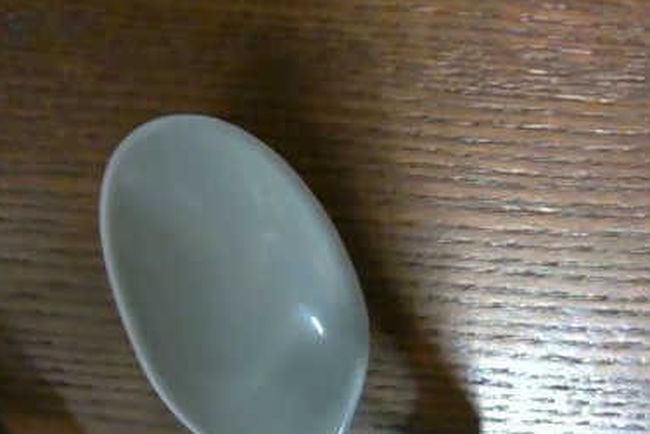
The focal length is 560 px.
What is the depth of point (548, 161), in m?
0.08
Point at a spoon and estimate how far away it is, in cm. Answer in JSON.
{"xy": [234, 286], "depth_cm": 8.6}
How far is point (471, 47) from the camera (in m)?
0.08
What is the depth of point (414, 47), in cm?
7.7
